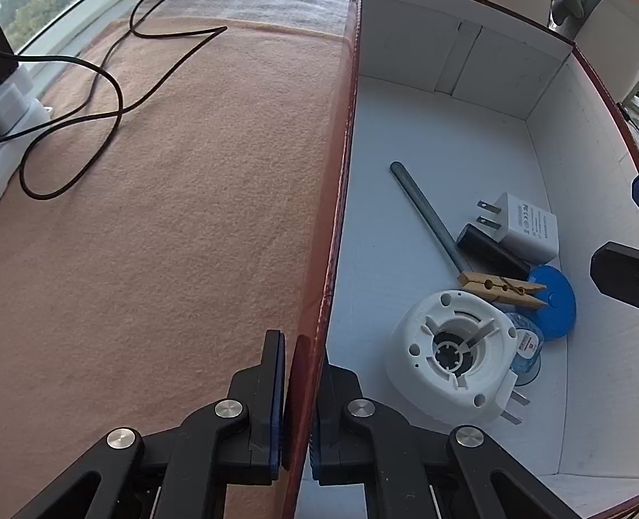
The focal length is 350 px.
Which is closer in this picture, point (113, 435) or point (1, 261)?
point (113, 435)

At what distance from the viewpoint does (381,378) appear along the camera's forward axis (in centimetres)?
17.6

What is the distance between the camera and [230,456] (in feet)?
0.221

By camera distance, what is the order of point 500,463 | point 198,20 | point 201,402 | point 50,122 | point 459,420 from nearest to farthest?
1. point 500,463
2. point 459,420
3. point 201,402
4. point 50,122
5. point 198,20

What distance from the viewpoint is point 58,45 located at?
0.248m

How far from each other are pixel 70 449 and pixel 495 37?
0.402m

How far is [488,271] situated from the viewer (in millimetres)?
205

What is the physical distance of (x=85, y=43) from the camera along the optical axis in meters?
0.266

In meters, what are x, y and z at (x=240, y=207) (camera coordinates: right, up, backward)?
(-0.047, 0.031, -0.206)

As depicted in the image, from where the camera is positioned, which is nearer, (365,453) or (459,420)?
(365,453)

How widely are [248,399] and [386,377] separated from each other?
4.25 inches

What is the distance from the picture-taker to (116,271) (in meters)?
0.181

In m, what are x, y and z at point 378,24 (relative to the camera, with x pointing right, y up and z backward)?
(0.048, 0.179, -0.221)

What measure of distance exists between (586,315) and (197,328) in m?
0.244

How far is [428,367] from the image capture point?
0.445 feet

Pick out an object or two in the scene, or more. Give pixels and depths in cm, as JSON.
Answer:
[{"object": "wooden clothespin", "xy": [500, 287], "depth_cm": 18.2}, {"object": "blue disc", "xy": [554, 294], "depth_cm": 19.2}, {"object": "white charger", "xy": [525, 226], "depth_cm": 19.8}, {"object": "grey rod", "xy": [421, 209], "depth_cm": 21.6}, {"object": "white round adapter", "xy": [452, 356], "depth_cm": 14.7}]

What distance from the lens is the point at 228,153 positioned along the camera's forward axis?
0.222 meters

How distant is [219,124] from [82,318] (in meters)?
0.162
